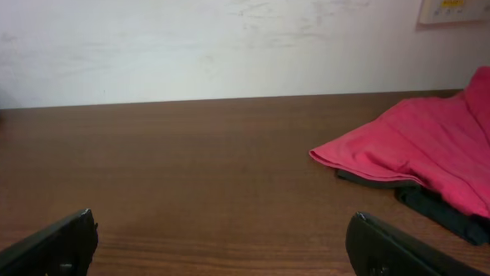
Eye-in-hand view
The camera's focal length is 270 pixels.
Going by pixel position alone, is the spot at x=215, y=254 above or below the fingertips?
Below

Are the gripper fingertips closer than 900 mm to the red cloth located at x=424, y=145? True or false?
True

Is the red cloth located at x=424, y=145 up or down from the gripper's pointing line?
Down

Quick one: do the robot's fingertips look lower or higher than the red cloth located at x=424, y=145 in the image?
Lower

